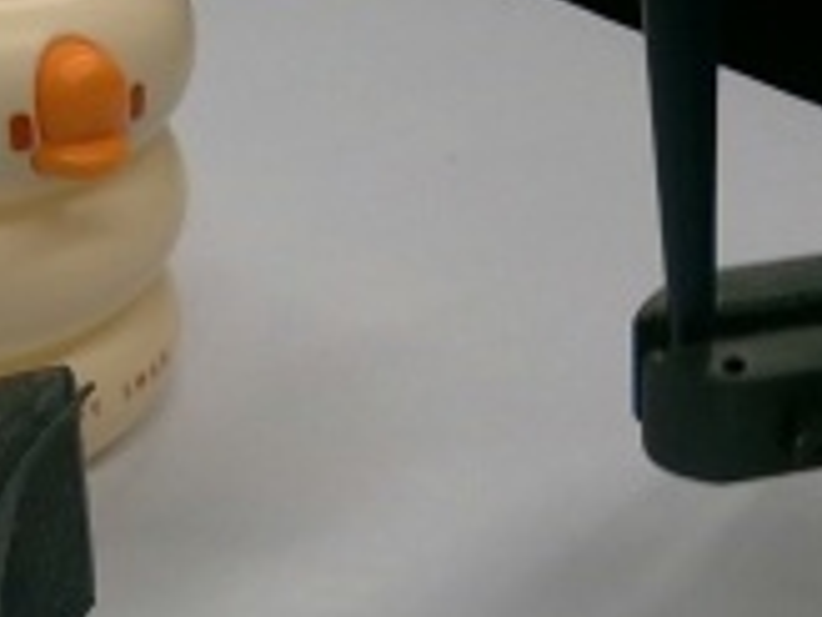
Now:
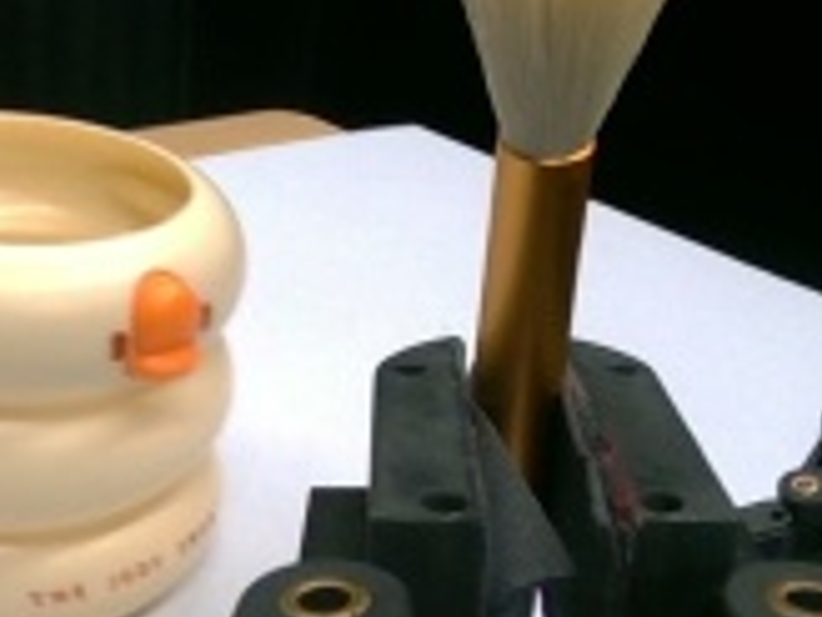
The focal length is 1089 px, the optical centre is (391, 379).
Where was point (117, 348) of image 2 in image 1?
[18, 135]
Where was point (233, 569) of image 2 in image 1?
[194, 418]
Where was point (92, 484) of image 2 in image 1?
[2, 311]
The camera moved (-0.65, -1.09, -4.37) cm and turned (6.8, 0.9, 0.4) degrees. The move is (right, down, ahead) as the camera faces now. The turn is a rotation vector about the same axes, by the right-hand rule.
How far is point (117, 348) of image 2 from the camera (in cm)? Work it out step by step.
Same point in image 1: (18, 135)
Lens distortion: small
Without the rotation = (18, 135) rotated by (-6.8, -0.9, -0.4) degrees = (5, 269)
Shift in x = 5 - 117 = -112 px
Pixels from centre = 5 - 391 = -386 px
Depth = (focal length * move right - pixels from centre * move ahead) / shift = (1089 * (-0.65) - (-386) * (-4.37)) / (-112) = (-707.85 - 1686.82) / (-112) = -2394.67 / (-112) = 21.4 cm
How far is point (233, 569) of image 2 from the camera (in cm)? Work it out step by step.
Same point in image 1: (194, 418)
Lens distortion: small
Without the rotation = (194, 418) rotated by (-6.8, -0.9, -0.4) degrees = (175, 550)
Shift in x = 175 - 233 = -58 px
Pixels from centre = 175 - 391 = -216 px
Depth = (focal length * move right - pixels from centre * move ahead) / shift = (1089 * (-0.65) - (-216) * (-4.37)) / (-58) = (-707.85 - 943.92) / (-58) = -1651.77 / (-58) = 28.5 cm
